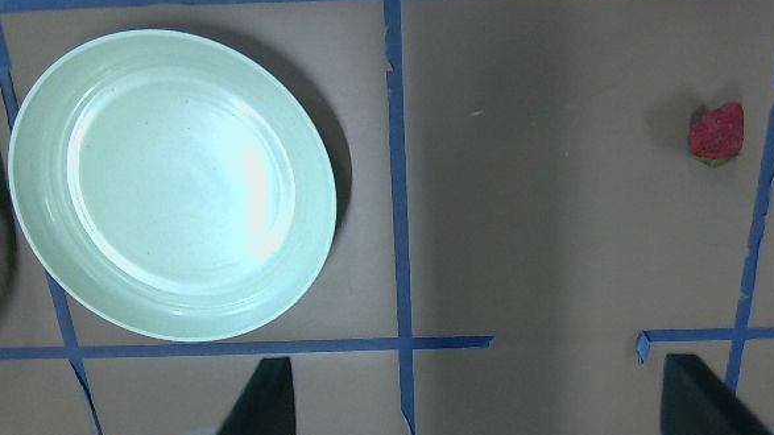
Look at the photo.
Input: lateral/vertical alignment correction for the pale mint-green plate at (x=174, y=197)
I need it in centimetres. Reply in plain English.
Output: For the TCP to aim directly at the pale mint-green plate, the required in-plane correction is 18.2 cm left and 0.4 cm up.
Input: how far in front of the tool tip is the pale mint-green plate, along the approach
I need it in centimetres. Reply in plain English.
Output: The approach-axis offset between the TCP and the pale mint-green plate is 23.9 cm.
